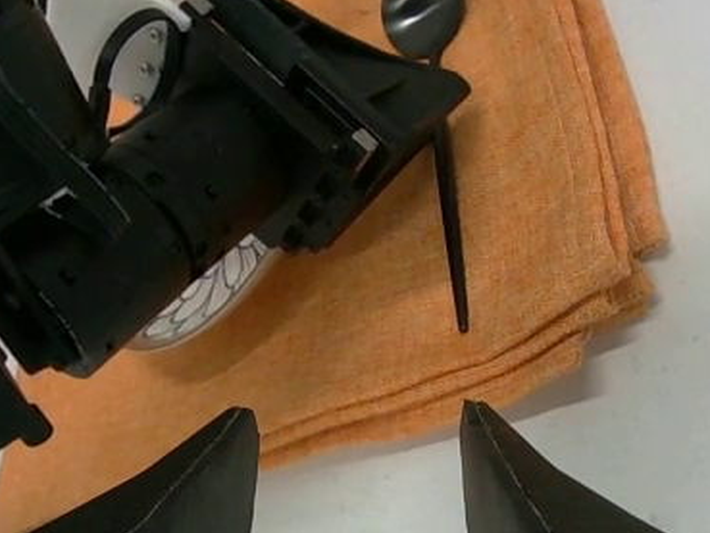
From the camera's point of view, which is nearer: pixel (303, 308) or pixel (93, 256)? -> pixel (93, 256)
I'd like to know the distance between pixel (526, 406) and pixel (303, 308). Measure in cm. Round it. Leave out the unit. -> 14
Report the depth value at pixel (660, 441). Measure in cm. Round it. Leave out the unit. -> 25
Not the pixel distance, the real one: how far is pixel (285, 304) from pixel (93, 256)? Measure in cm. Round it. Leave out the unit. -> 17
